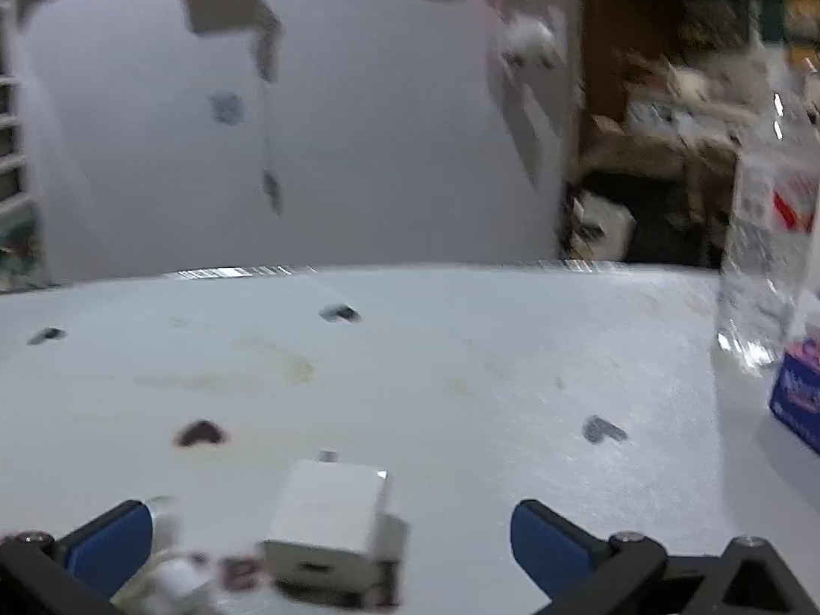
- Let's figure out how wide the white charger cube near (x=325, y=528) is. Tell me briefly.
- Close to 1.7 in.
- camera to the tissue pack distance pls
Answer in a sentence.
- The depth is 9.7 in.
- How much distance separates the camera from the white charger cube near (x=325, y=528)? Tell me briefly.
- 8.4 in.
